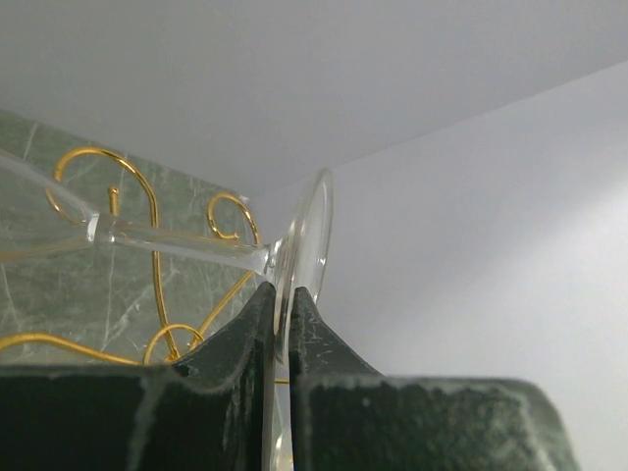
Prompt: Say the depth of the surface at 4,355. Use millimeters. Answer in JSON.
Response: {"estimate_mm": 438}

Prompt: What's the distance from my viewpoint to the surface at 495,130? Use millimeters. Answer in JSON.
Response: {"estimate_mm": 819}

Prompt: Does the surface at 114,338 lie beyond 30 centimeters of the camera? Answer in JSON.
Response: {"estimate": true}

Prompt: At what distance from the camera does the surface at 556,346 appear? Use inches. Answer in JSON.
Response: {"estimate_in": 29.1}

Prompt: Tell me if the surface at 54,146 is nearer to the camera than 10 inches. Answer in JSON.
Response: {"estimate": false}

